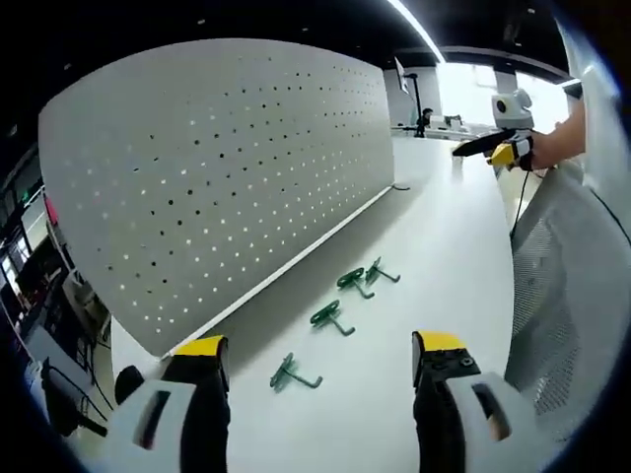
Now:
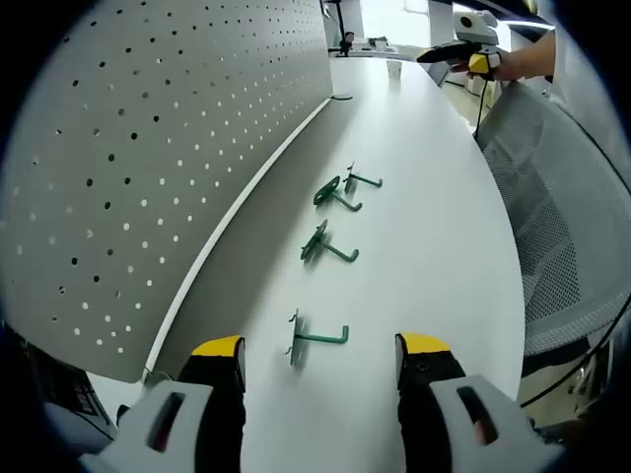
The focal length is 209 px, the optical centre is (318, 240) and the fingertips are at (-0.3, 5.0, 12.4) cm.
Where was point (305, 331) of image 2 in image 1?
[292, 370]
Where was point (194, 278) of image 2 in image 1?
[228, 314]
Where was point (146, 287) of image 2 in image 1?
[196, 301]
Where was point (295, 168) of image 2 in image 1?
[329, 258]
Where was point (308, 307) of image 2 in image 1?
[301, 357]
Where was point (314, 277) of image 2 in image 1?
[315, 339]
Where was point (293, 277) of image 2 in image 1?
[298, 335]
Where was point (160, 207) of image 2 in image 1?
[217, 238]
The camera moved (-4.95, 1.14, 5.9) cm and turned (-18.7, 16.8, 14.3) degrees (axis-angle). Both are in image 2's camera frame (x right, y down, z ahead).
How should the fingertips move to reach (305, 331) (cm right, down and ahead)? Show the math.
In image 1: (292, 370)
Lens distortion: too large to triangulate
Depth by eye ≈ 15.7 cm
Right of the camera ≈ -1.1 cm
Down from the camera ≈ 7.4 cm
Offset = (right, down, depth) − fingertips = (-1.1, 7.4, 15.7) − (-0.3, 5.0, 12.4) = (-0.8, 2.4, 3.3) cm
Would closing now pinch that exact spot? no
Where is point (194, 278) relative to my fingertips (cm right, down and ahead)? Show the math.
In image 1: (228, 314)
Lens distortion: too large to triangulate
Depth by eye ≈ 19.8 cm
Right of the camera ≈ -13.6 cm
Down from the camera ≈ 4.2 cm
Offset = (right, down, depth) − fingertips = (-13.6, 4.2, 19.8) − (-0.3, 5.0, 12.4) = (-13.3, -0.8, 7.4) cm
Would closing now pinch that exact spot? no
